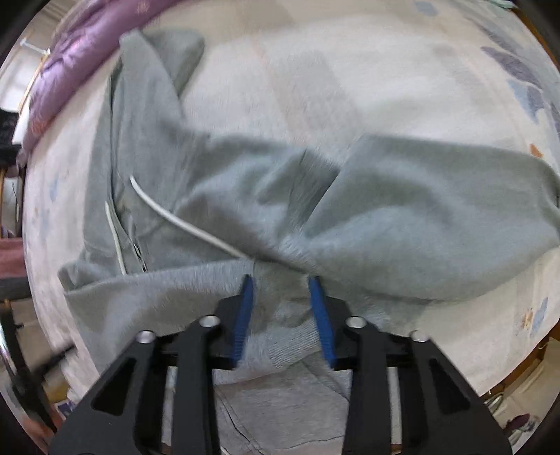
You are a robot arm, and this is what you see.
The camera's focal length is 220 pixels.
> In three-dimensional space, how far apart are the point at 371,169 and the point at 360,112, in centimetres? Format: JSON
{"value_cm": 6.2}
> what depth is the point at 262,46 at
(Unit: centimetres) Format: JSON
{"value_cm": 17.9}
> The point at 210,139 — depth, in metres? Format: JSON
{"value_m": 0.178}
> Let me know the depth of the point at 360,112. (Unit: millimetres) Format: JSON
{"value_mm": 160}
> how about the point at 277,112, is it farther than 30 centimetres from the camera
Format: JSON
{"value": false}
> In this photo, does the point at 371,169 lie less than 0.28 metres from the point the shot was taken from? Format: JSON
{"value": true}
